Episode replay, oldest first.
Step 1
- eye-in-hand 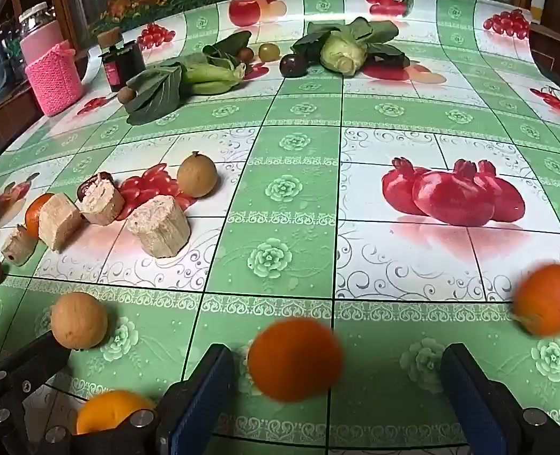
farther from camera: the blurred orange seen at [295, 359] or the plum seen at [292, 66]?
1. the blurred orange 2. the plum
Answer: 2. the plum
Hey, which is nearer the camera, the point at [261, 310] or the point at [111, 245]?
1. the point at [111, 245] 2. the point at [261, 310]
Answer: 2. the point at [261, 310]
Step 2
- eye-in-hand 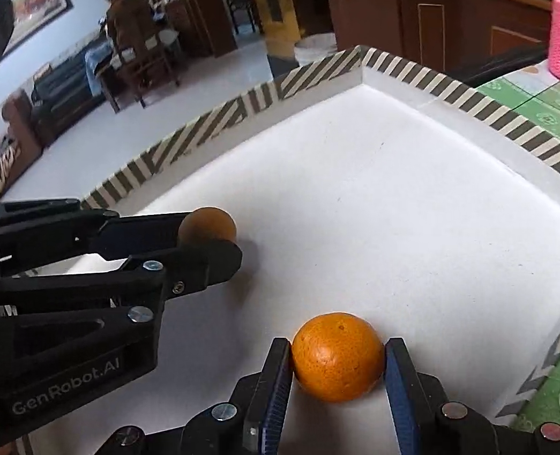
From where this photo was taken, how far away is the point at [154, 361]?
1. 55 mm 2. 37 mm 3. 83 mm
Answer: 3. 83 mm
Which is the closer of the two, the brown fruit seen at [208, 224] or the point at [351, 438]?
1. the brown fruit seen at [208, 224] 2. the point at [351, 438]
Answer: 2. the point at [351, 438]
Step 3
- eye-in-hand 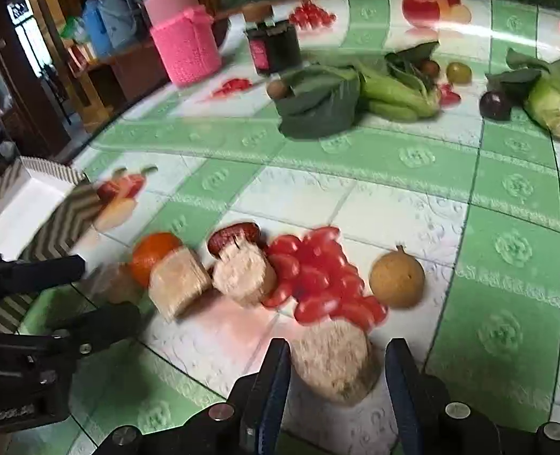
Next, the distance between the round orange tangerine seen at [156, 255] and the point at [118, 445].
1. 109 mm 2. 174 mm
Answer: 1. 109 mm
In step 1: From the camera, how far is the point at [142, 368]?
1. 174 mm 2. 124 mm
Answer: 2. 124 mm
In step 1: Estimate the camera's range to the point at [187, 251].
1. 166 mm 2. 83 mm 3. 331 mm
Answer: 1. 166 mm
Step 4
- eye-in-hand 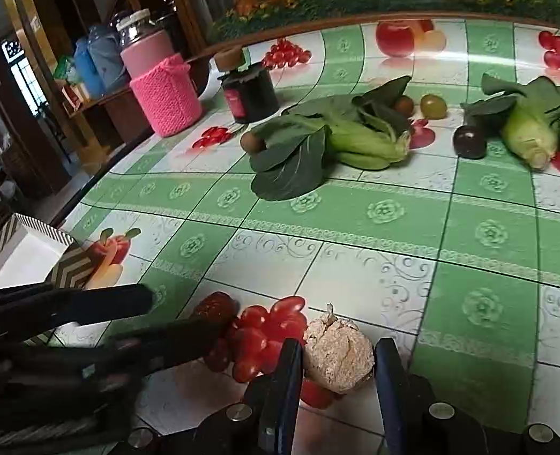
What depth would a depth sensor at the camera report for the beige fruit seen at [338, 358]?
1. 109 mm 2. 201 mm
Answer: 1. 109 mm
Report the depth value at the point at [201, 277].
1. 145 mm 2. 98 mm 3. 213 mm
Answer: 3. 213 mm
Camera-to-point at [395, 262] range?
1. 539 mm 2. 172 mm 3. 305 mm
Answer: 2. 172 mm
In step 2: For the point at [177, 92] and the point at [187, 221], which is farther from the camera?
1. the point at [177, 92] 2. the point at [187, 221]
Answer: 1. the point at [177, 92]
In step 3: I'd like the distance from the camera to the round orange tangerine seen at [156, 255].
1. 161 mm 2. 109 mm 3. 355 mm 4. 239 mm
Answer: 1. 161 mm
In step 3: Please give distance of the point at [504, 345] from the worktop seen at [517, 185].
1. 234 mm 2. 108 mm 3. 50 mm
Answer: 2. 108 mm
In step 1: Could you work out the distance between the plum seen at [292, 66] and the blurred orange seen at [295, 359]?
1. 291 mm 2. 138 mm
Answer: 1. 291 mm
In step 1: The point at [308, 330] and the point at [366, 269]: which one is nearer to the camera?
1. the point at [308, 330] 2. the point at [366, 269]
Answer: 1. the point at [308, 330]
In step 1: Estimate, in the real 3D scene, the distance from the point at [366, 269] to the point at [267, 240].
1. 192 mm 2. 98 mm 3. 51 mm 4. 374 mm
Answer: 3. 51 mm
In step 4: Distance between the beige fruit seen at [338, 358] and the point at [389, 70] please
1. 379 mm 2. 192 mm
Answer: 1. 379 mm
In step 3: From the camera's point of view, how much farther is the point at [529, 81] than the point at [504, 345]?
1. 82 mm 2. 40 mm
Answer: 1. 82 mm
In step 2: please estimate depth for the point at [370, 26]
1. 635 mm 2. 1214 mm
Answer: 2. 1214 mm
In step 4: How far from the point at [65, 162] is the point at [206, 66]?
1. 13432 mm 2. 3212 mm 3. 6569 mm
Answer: 2. 3212 mm
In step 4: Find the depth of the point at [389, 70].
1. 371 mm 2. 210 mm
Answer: 1. 371 mm
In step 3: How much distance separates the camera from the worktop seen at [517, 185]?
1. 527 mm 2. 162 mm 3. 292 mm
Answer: 2. 162 mm
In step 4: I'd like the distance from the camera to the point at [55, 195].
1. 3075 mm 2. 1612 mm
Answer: 1. 3075 mm
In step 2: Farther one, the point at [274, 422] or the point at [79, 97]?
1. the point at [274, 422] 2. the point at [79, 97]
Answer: 2. the point at [79, 97]
